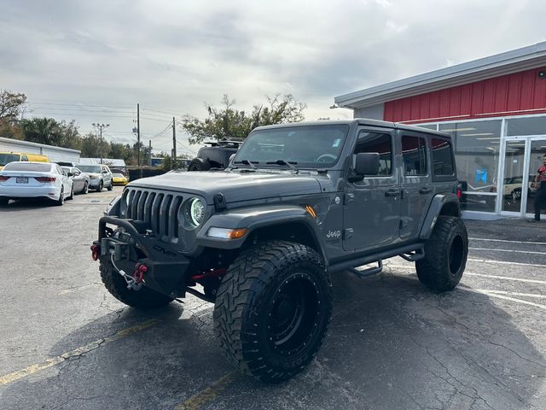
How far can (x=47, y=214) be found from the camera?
10766 millimetres

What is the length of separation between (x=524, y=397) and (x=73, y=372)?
10.3ft

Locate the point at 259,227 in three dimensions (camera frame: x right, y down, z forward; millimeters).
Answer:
(-91, 156, 2738)

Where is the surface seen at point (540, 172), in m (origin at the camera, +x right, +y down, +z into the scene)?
(6.71, -0.80, 9.95)

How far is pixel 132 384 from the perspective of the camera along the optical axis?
2734 mm

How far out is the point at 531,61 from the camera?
9766 mm

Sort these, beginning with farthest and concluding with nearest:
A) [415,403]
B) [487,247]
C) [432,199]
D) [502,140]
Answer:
[502,140], [487,247], [432,199], [415,403]

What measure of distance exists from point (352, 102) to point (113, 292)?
1135cm

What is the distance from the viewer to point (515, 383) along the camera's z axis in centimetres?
284

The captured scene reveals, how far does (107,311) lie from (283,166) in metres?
2.33

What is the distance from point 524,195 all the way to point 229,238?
11.1 meters

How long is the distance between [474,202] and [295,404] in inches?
433

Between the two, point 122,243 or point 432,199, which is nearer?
point 122,243

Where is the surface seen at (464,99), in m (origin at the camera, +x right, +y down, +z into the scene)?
(5.52, -3.04, 11.43)

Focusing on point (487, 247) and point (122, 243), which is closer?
point (122, 243)

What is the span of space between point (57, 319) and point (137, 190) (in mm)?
1609

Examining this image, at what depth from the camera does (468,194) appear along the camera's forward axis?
1187cm

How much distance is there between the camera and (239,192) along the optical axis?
2.90 m

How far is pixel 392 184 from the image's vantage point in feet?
13.4

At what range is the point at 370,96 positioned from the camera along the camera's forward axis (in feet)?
41.8

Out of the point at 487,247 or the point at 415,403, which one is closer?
the point at 415,403

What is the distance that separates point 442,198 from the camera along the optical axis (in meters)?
4.79

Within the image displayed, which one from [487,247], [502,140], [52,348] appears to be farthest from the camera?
[502,140]
